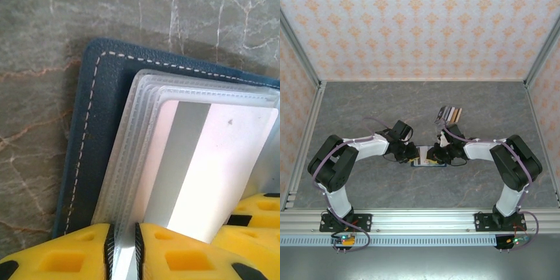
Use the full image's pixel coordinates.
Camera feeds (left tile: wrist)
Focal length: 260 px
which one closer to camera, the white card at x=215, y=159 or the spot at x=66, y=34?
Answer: the spot at x=66, y=34
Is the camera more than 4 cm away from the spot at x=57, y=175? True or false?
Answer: true
